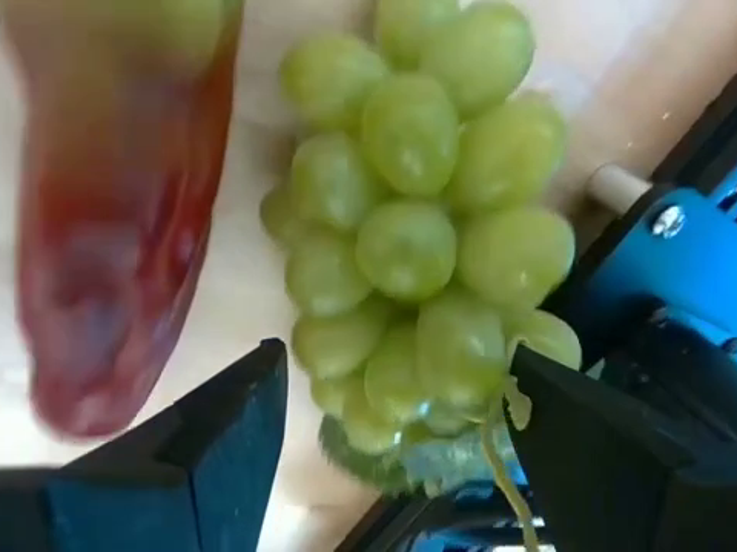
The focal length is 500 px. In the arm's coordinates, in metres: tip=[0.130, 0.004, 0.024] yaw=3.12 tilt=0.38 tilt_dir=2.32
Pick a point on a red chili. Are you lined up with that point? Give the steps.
Red chili: pixel (128, 120)
Going straight down, the gripper lands at: (405, 361)
Offset right in the picture ~ -0.048 m
Offset up in the picture ~ 0.048 m
Picture right, in the arm's axes = (cos(yaw), sin(yaw)) = (cos(3.12), sin(3.12)) = (-1.000, 0.022)
Picture up, in the arm's axes = (-sin(yaw), cos(yaw)) = (-0.022, -1.000)
Move = offset right * picture right + offset up * picture up = -0.048 * (-1.000, 0.022) + 0.048 * (-0.022, -1.000) = (0.047, -0.049) m
New position = tip + move = (0.130, 0.004) + (0.047, -0.049) = (0.177, -0.045) m
Distance to move = sqrt(0.047**2 + (-0.049)**2) = 0.068 m
Lined up (within 0.02 m)? 0.068 >= 0.02, so no
